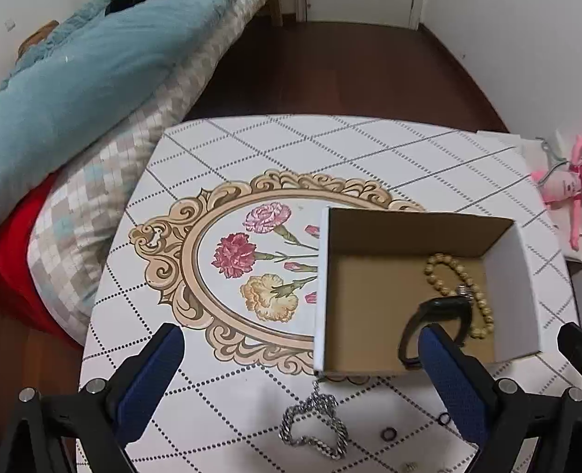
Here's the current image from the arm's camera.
**Question:** which one is more distant the spot at pixel 261,19 or the open cardboard box near 525,289
(a) the spot at pixel 261,19 (b) the open cardboard box near 525,289
**Answer:** a

**Question:** Estimate the real-world distance between the table near 390,149 and the open cardboard box near 525,289.
(a) 16.2 centimetres (b) 7.7 centimetres (c) 11.1 centimetres (d) 23.6 centimetres
**Answer:** d

**Question:** Which is nearer in depth, the table near 390,149 or the spot at pixel 293,100?
(a) the spot at pixel 293,100 (b) the table near 390,149
**Answer:** b

